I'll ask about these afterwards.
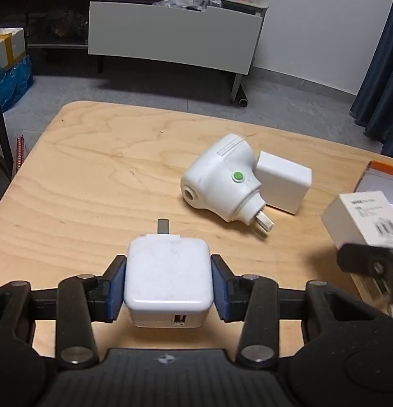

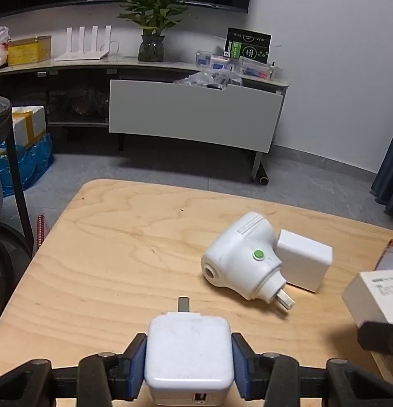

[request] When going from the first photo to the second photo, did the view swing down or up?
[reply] up
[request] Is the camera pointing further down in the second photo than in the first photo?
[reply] no
